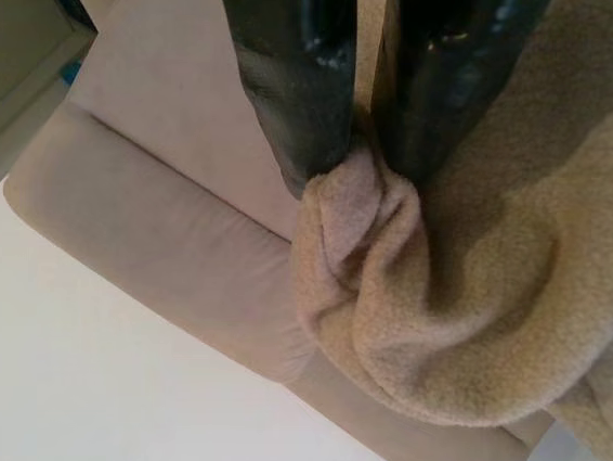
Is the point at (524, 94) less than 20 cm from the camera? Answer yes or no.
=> Yes.
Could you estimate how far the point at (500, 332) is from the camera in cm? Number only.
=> 8.2
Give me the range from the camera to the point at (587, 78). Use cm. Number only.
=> 7.8
